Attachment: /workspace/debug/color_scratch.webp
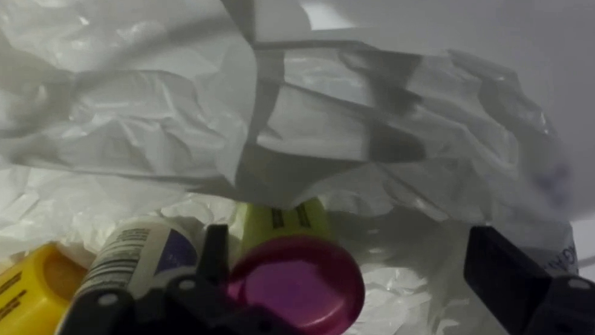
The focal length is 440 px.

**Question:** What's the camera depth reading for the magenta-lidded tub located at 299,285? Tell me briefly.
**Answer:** Depth: 15.7 centimetres.

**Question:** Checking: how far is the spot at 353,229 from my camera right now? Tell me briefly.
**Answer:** 20.9 centimetres or so.

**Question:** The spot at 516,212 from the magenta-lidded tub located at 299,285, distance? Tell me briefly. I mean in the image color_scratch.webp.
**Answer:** Close to 7.6 centimetres.

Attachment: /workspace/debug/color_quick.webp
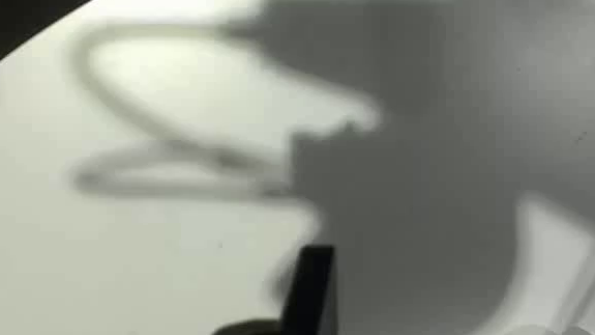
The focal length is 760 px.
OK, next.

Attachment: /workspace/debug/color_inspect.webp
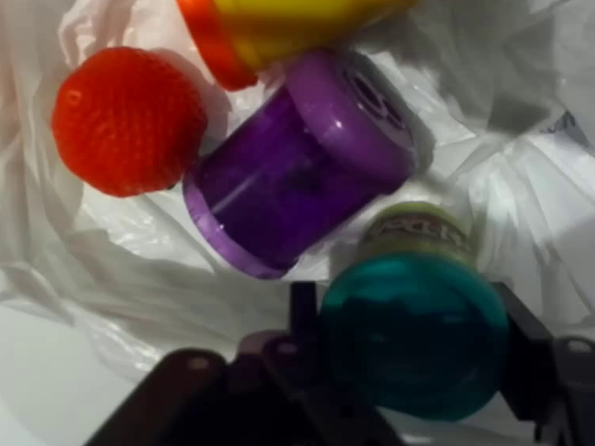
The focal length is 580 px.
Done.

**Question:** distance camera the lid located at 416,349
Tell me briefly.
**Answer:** Roughly 14.5 centimetres.

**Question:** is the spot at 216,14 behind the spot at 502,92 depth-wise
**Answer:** nope

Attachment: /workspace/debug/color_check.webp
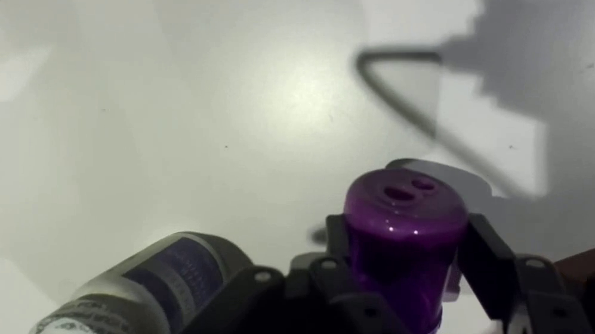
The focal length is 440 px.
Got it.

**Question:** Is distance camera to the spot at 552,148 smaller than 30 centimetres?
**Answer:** yep

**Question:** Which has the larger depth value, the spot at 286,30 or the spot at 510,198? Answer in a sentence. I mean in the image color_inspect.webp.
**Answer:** The spot at 510,198 is deeper.

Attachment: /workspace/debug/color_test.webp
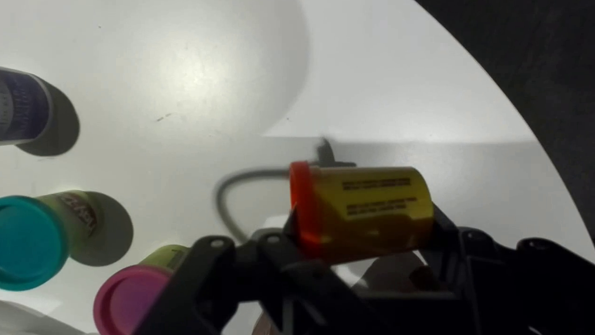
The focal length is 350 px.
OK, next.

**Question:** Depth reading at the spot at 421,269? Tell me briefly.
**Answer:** Estimated at 23.3 centimetres.

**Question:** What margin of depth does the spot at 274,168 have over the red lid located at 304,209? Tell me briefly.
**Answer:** Roughly 9.7 centimetres farther from the camera.

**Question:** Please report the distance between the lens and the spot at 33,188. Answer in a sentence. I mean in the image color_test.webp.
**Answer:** It's about 23.3 centimetres away.

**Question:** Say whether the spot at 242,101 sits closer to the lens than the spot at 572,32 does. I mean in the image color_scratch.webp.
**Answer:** yep

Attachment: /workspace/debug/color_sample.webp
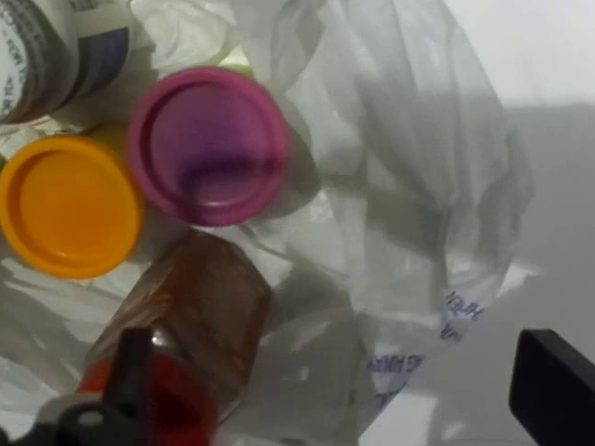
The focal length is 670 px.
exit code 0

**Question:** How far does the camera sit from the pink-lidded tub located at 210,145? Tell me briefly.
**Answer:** Depth: 21.2 centimetres.

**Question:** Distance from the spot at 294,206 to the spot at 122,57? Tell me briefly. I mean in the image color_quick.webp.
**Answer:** Best guess: 13.9 centimetres.

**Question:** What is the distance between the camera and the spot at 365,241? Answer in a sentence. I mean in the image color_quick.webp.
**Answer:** Its depth is about 50.6 centimetres.

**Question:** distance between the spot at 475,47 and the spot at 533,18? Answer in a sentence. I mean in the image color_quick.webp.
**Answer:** The distance is about 4.4 centimetres.

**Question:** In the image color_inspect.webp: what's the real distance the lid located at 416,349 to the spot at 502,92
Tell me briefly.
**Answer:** Around 7.9 centimetres.

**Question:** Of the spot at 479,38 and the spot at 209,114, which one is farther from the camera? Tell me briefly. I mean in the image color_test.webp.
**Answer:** The spot at 479,38, I'd say.

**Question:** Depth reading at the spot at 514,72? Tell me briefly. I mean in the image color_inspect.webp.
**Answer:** 16.7 centimetres, roughly.

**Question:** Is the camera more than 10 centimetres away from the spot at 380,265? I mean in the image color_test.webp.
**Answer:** yep

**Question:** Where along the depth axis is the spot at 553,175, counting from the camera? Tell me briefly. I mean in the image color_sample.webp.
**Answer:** Maybe 25.9 centimetres.

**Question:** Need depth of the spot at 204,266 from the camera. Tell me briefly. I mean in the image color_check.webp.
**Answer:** Approximately 21.7 centimetres.

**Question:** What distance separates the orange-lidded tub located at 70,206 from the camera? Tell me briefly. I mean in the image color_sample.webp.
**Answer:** Depth: 22.5 centimetres.

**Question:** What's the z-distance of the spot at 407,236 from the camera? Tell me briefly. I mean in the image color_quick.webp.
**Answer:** 50.7 centimetres.

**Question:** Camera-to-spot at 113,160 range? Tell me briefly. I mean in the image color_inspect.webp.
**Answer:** About 16.4 centimetres from the camera.

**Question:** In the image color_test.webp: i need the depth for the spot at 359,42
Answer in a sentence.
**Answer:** The camera is 22.4 centimetres from the spot at 359,42.

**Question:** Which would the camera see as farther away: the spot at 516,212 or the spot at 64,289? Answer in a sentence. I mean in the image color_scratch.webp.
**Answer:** The spot at 64,289 is further away.

